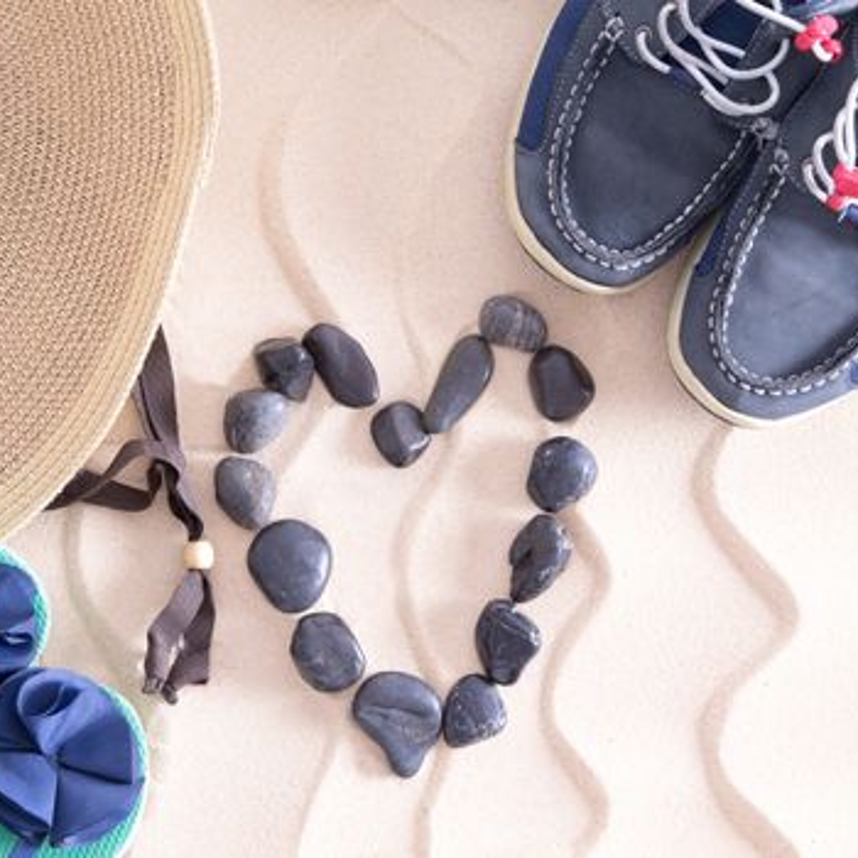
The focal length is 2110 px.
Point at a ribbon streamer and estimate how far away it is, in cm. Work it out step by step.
Location: (167, 474)
Opposite edges: (158, 332), (177, 699)
Size in the image = sqrt((177 - 158)^2 + (699 - 332)^2) = 367 px
Real size: about 16.9 cm
Depth = focal length * real size / size in the image = 2110 * 16.9 / 367 = 97.2 cm
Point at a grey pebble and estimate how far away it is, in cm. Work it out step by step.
Location: (400, 719)
Opposite edges: (381, 675), (420, 766)
Size in the image = sqrt((420 - 381)^2 + (766 - 675)^2) = 99 px
Real size: about 4.5 cm
Depth = focal length * real size / size in the image = 2110 * 4.5 / 99 = 95.9 cm
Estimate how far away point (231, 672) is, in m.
0.98
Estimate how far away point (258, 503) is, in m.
0.97
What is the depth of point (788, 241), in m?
0.95
